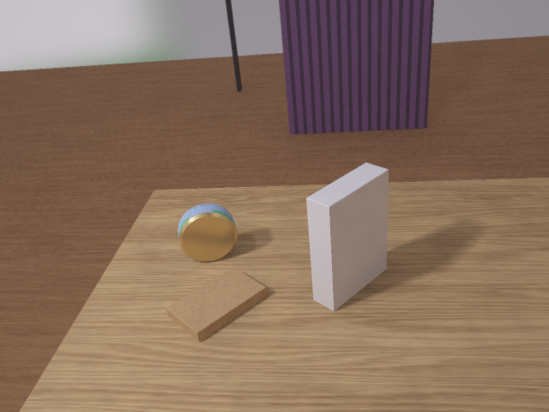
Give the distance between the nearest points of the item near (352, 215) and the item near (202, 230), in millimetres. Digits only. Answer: 151
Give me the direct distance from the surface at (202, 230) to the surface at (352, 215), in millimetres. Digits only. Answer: 234
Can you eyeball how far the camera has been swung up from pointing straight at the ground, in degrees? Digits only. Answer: 60
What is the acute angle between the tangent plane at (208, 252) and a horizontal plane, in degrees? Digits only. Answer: 90
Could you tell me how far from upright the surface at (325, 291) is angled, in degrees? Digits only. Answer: 0
